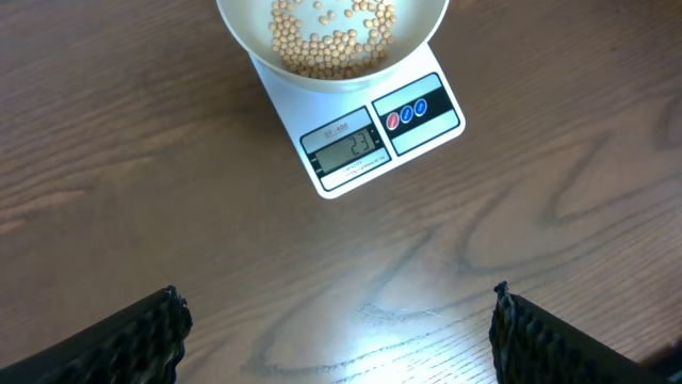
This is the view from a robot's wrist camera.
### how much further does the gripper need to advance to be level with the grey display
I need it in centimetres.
22.8 cm

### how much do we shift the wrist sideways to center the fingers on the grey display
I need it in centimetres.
1.1 cm right

